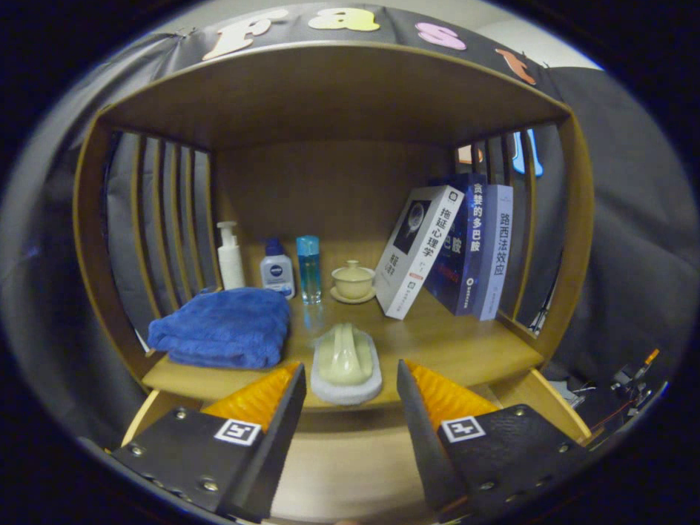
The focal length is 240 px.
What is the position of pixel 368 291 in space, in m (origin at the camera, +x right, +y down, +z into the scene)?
(0.035, 0.062, 0.446)

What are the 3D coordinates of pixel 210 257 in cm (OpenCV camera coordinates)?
(-28.9, -1.5, 44.8)

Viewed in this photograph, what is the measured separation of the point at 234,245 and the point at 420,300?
0.377 m

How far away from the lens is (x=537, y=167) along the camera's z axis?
0.551 meters

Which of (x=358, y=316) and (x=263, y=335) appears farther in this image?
(x=358, y=316)

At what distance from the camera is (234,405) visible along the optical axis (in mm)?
81

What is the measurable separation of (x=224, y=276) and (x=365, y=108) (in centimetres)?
41.7

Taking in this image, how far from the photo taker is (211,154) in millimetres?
401

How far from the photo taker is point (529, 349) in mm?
255

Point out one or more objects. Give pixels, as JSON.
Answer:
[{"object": "open drawer", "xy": [348, 463]}]

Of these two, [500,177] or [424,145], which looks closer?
[500,177]

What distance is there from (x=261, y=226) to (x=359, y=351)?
1.211 ft

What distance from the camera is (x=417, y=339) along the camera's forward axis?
0.319m

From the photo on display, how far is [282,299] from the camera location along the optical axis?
14.28 inches

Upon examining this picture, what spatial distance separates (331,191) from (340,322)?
29.6cm

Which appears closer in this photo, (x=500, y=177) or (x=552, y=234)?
(x=500, y=177)

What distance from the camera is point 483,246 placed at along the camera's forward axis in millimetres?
344

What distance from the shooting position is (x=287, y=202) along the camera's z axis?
0.477 m
